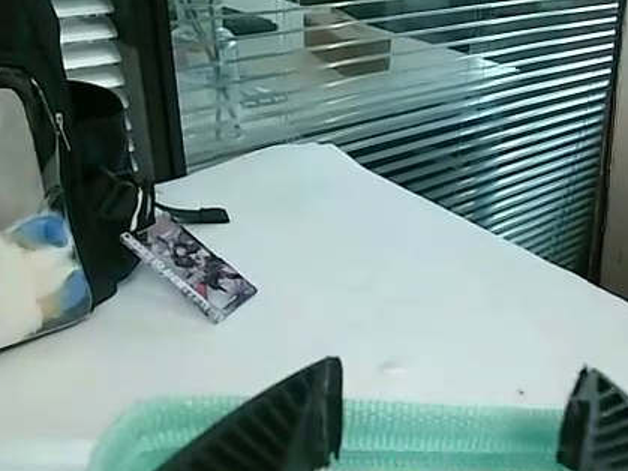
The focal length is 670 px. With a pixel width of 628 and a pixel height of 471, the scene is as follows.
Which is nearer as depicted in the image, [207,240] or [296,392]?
[296,392]

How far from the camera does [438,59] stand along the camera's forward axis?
0.97m

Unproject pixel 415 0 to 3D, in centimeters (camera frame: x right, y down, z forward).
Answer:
(13.5, -30.9, 90.3)

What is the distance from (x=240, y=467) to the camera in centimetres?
9.9

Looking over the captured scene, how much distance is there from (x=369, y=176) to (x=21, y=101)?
331mm

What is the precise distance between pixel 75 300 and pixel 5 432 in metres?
0.10

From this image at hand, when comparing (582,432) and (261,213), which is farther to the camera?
(261,213)

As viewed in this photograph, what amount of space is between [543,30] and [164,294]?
84.8cm

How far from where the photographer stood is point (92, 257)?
0.48 m

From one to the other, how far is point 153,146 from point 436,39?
452mm

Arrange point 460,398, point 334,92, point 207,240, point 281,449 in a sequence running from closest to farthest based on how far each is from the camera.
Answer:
point 281,449
point 460,398
point 207,240
point 334,92

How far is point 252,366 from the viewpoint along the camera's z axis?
43.9cm

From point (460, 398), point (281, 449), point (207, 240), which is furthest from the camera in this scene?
point (207, 240)

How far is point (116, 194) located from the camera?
1.626 ft

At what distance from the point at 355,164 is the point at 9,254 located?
34.7 cm

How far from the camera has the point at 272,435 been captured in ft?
0.35

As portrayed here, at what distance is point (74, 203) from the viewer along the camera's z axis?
0.47 m

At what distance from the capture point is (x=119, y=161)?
1.692 ft

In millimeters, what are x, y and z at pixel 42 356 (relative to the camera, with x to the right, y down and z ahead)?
(-171, 77, 448)

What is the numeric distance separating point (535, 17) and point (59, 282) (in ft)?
2.89

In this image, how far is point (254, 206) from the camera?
61.8cm

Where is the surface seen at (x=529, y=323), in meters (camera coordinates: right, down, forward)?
(0.155, 0.063, 0.470)
